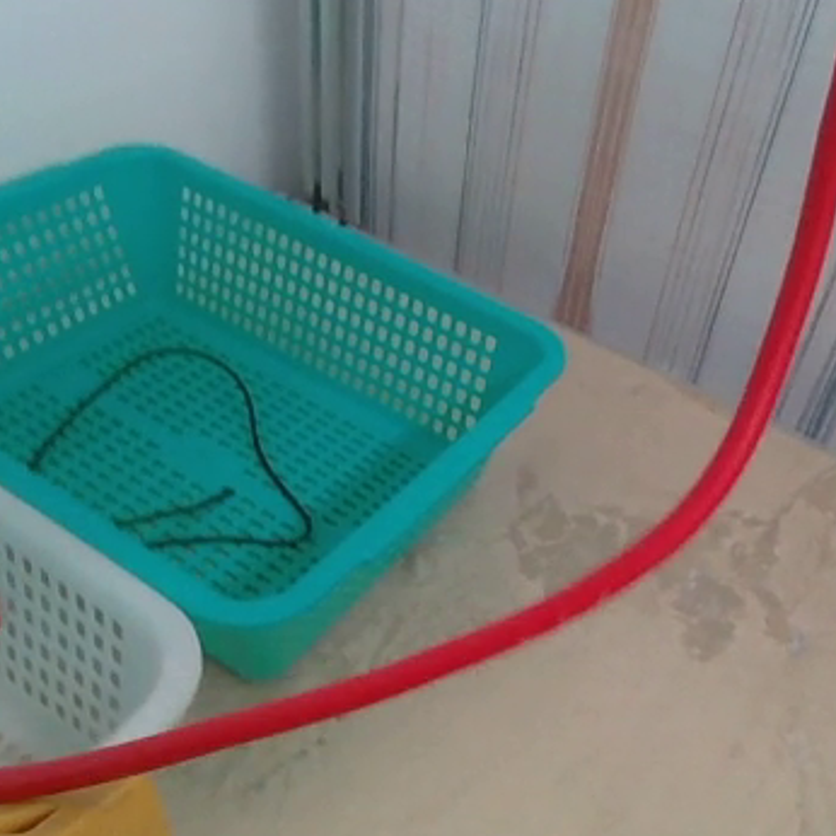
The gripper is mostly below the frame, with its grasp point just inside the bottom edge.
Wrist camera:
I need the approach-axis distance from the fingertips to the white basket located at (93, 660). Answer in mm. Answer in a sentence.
The forward offset of the white basket from the gripper's fingertips along the gripper's axis is 241 mm.
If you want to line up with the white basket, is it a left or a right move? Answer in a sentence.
To reach the white basket, the hand has to go left.
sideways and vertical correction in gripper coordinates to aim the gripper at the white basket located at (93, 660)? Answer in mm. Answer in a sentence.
It's 193 mm to the left and 173 mm down in the gripper's frame.
